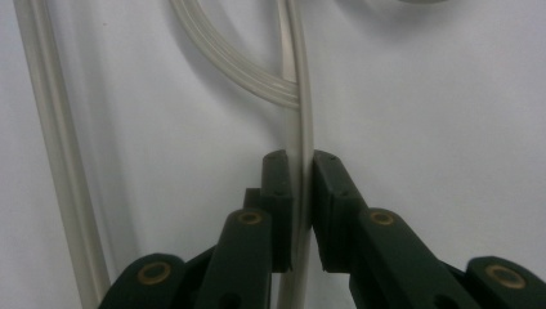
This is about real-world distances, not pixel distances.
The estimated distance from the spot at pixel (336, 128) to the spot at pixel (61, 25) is 11.9 cm.
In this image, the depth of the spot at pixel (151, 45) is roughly 12.3 cm.
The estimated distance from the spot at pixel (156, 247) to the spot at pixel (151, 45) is 8.8 cm.
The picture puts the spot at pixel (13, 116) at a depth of 12.0 cm.
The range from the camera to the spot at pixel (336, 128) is 12.2 cm.
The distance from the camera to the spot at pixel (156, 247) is 11.8 cm.
